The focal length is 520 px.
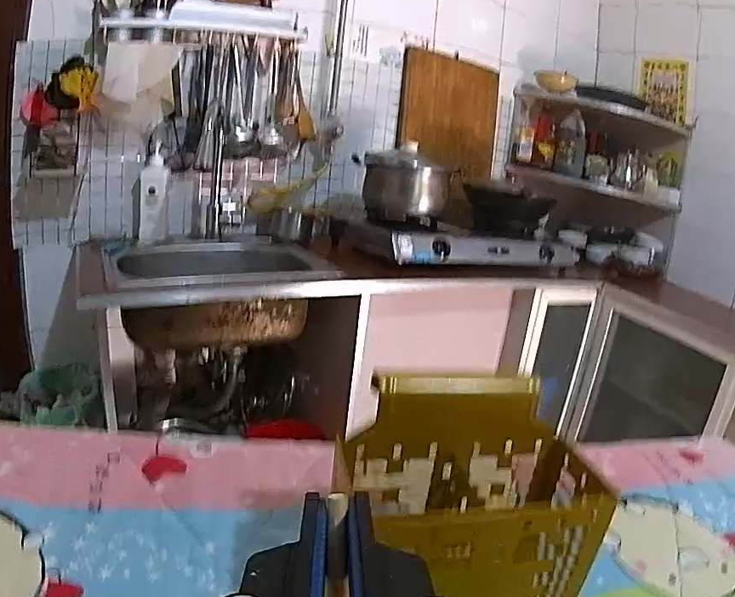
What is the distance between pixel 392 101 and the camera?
170.7 cm

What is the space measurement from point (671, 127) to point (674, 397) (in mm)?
1070

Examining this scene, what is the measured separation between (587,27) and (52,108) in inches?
86.42

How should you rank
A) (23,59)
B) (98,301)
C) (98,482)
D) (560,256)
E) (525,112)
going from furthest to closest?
1. (525,112)
2. (560,256)
3. (23,59)
4. (98,301)
5. (98,482)

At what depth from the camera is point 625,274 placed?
182.8 cm

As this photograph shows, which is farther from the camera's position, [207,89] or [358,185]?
[358,185]

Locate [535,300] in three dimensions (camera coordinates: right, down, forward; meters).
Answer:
(0.489, -0.004, 1.484)

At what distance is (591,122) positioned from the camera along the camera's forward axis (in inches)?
75.81

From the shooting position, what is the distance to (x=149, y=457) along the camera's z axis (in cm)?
42.1

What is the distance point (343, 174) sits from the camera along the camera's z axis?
165.9cm

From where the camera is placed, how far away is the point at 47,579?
0.270m

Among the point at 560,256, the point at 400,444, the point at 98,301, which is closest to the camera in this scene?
the point at 400,444

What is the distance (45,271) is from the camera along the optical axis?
1299 millimetres

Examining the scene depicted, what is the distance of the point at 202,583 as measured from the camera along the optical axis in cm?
29.8

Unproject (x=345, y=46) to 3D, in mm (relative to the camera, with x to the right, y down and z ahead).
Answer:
(-58, -819, 1562)

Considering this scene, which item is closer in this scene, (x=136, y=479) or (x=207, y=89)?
(x=136, y=479)

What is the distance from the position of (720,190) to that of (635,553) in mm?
1893

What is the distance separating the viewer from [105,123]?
50.19 inches

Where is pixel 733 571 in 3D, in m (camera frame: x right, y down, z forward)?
(0.334, 0.223, 0.336)

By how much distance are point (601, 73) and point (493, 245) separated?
1388 millimetres

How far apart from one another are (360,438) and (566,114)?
6.570 ft

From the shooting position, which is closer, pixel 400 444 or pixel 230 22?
pixel 400 444

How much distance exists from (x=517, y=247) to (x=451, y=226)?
0.204 m
